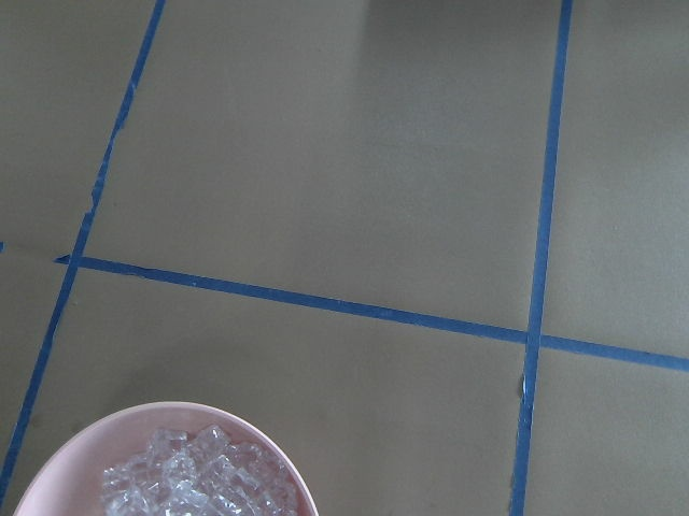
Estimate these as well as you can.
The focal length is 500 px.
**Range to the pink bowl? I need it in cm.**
33.6 centimetres

